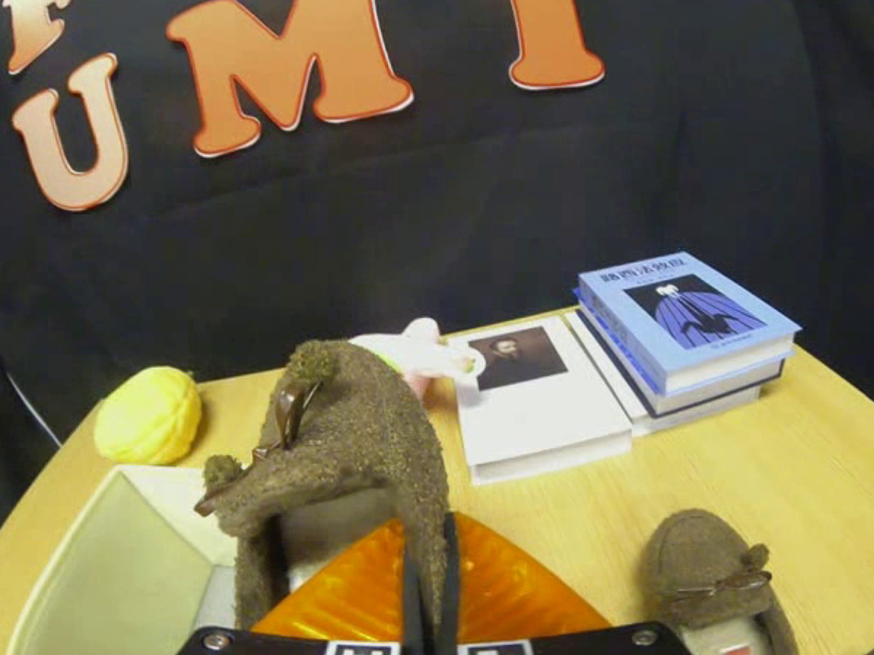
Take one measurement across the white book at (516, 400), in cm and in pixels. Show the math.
Real size ≈ 16.0 cm
Edges: (459, 413), (606, 382)
Size in the image = √((606 - 459)² + (413 - 382)²) = 150 px
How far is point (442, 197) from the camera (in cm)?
72.3
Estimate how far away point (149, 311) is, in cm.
78.1
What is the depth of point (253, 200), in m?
0.705
